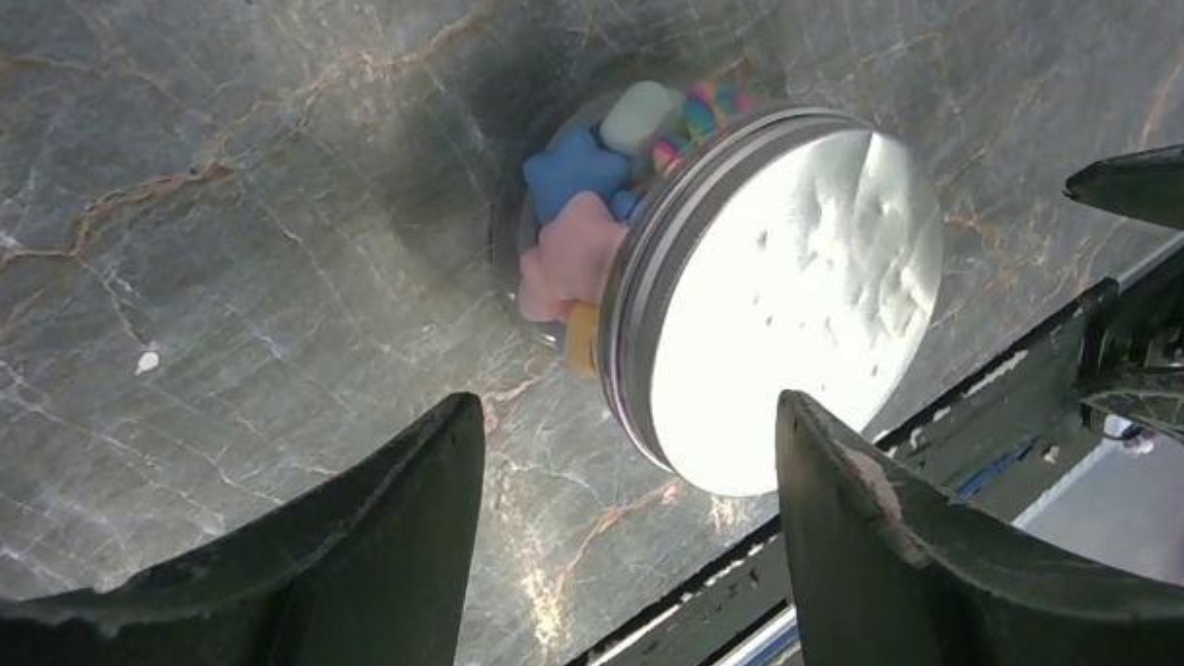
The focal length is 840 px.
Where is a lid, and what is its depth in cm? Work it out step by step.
Location: (779, 259)
Edge pixels: (681, 473), (857, 121)
Apparent size = √((857 - 681)² + (473 - 121)²) = 394 px
Real size ≈ 7.7 cm
Depth = focal length × real size / apparent size = 840 × 7.7 / 394 = 16.4 cm
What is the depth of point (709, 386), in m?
0.164
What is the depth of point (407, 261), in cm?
19.0
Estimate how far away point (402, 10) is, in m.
0.168
